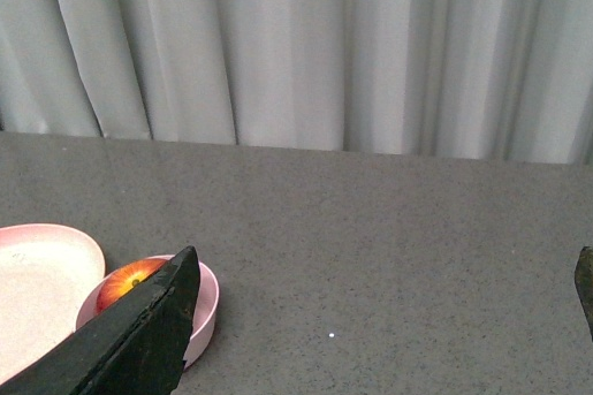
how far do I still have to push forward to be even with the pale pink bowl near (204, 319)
The pale pink bowl near (204, 319) is 8 inches ahead.
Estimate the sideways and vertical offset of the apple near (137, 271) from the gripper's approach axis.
In gripper coordinates, pointing the fingers straight at the apple near (137, 271) calls for a shift of 8 inches left and 9 inches down.
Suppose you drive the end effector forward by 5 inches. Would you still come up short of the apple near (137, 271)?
yes
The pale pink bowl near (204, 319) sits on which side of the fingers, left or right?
Left!
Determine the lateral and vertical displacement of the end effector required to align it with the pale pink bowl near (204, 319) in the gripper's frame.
The sideways and vertical offset from the gripper's axis to the pale pink bowl near (204, 319) is 5 inches left and 11 inches down.
